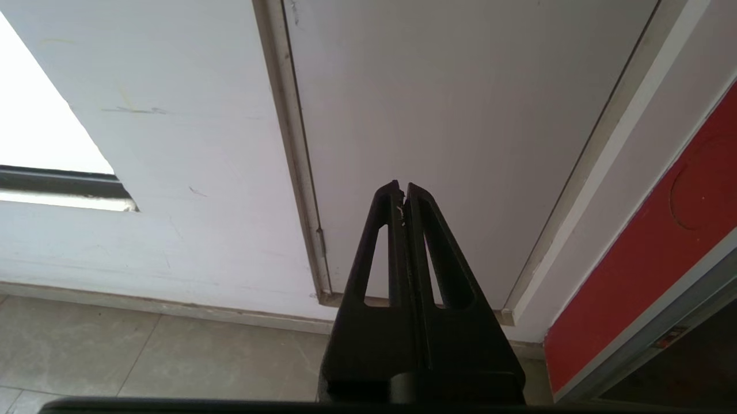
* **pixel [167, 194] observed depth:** 81 cm
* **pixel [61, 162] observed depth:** 88 cm
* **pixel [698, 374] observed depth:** 72 cm
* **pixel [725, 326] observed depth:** 59 cm
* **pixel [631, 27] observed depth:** 49 cm
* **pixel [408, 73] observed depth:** 57 cm
